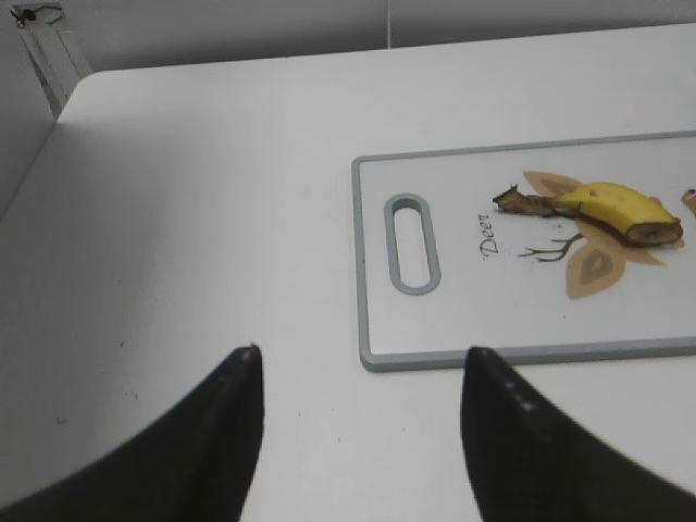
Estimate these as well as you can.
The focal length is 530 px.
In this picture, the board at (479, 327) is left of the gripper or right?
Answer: Right
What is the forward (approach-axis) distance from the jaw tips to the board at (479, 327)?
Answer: 24 cm
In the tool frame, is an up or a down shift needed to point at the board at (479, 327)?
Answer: Down
